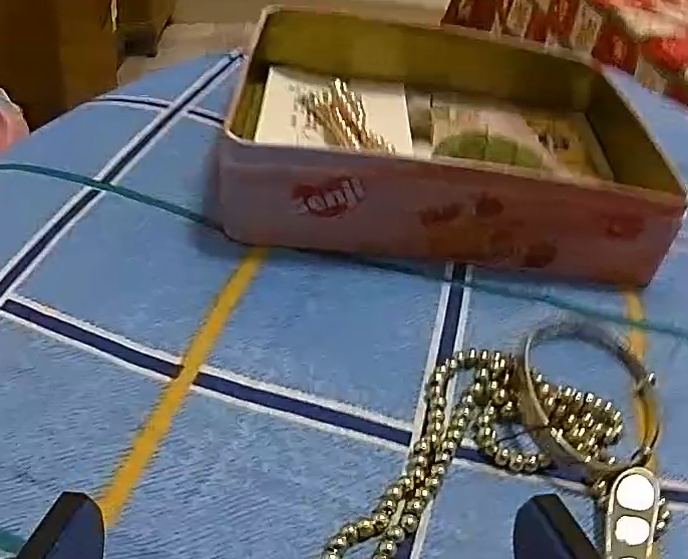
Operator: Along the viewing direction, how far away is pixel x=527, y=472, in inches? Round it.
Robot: 7 inches.
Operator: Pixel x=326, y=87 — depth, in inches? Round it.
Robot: Looks like 14 inches.
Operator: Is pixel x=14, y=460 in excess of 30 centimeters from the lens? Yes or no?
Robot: no
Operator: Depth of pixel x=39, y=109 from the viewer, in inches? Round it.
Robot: Looks like 42 inches.
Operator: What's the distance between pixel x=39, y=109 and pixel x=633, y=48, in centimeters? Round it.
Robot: Around 103 centimeters, point to point.
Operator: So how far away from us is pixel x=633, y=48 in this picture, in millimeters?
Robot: It's about 683 millimeters away.
